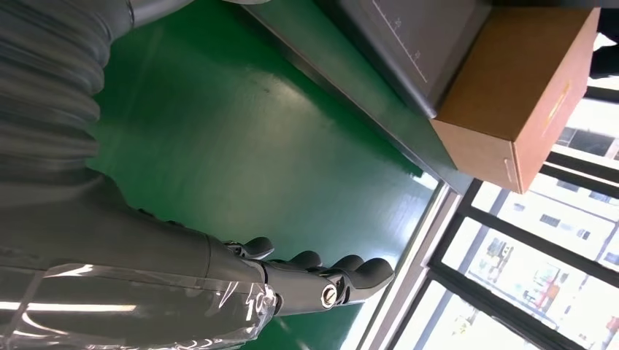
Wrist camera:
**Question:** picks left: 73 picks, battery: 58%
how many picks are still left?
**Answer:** There are 73 picks left.

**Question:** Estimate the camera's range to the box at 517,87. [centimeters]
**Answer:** 40.6 centimeters, roughly.

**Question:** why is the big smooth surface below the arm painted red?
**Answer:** It's green, not red

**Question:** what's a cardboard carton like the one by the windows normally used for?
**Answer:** Packing and shipping goods

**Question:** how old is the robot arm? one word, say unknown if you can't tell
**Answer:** Unknown

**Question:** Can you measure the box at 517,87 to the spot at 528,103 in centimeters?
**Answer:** They're about 2.6 centimeters apart.

